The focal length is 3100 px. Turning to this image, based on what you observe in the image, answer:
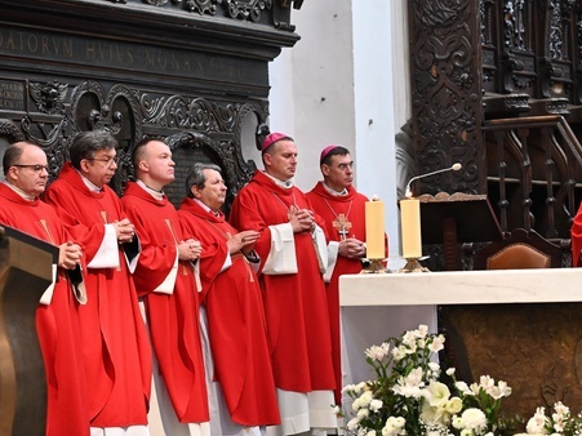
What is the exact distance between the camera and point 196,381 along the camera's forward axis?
65.8 ft

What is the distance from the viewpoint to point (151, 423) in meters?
19.6

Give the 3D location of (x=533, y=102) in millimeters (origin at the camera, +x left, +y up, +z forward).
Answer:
(-2297, 1093, 29417)

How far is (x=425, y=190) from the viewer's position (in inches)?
1082

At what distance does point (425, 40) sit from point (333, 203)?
4.72 m

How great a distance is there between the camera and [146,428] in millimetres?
19034

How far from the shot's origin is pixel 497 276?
570 inches

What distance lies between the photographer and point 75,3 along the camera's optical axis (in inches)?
799

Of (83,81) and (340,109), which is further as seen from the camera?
(340,109)

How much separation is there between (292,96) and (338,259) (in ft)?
12.5

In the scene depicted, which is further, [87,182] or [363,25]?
[363,25]

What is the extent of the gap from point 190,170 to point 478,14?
530 cm

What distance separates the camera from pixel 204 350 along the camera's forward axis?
68.1 feet

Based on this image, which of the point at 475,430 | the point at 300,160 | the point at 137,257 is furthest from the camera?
the point at 300,160

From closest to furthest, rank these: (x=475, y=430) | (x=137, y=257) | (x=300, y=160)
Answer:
(x=475, y=430), (x=137, y=257), (x=300, y=160)

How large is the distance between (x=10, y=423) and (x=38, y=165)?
25.5 feet

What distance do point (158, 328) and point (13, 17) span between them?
2180 mm

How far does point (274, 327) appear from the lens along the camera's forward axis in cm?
2183

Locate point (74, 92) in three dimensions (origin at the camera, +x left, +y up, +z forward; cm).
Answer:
(145, 84, 2069)

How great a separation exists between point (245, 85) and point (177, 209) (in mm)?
2120

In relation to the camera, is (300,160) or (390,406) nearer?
(390,406)

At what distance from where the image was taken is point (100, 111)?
21070 millimetres

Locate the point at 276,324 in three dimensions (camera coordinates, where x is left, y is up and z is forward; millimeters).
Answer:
(100, -749, 21832)
